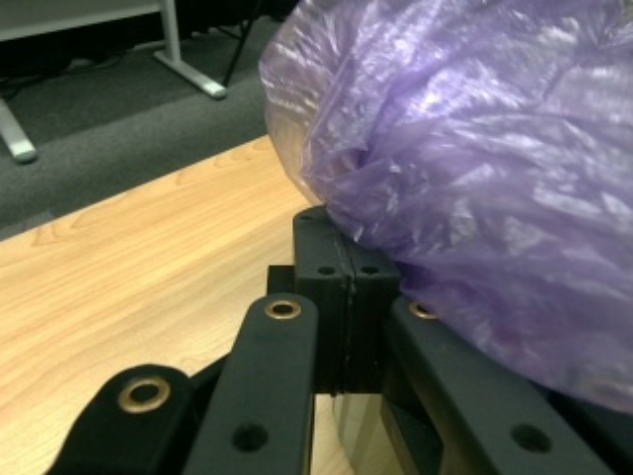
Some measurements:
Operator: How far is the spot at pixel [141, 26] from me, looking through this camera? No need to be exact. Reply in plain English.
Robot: The spot at pixel [141, 26] is at a depth of 194 cm.
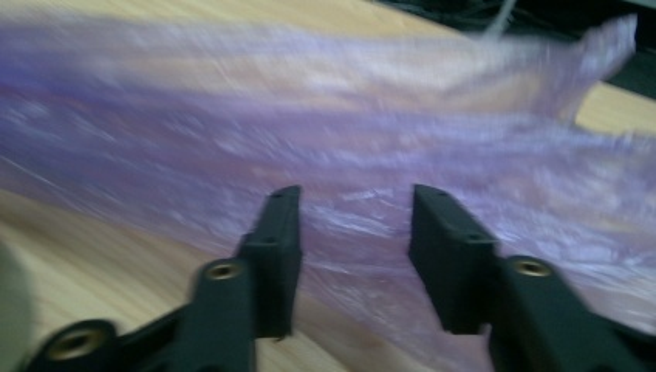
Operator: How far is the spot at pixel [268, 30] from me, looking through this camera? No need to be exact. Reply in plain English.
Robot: The spot at pixel [268, 30] is at a depth of 26 cm.
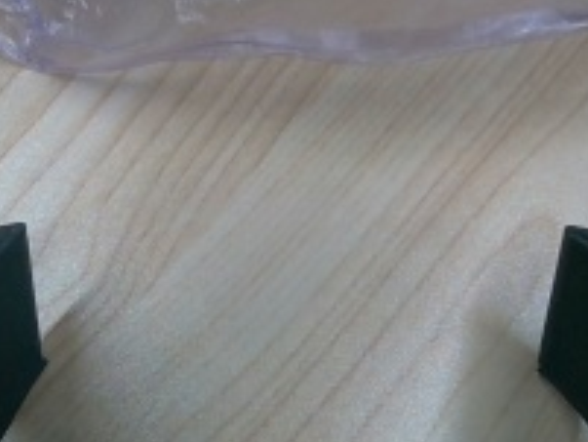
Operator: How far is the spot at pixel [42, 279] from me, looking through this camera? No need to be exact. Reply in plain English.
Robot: The spot at pixel [42, 279] is at a depth of 10 cm.
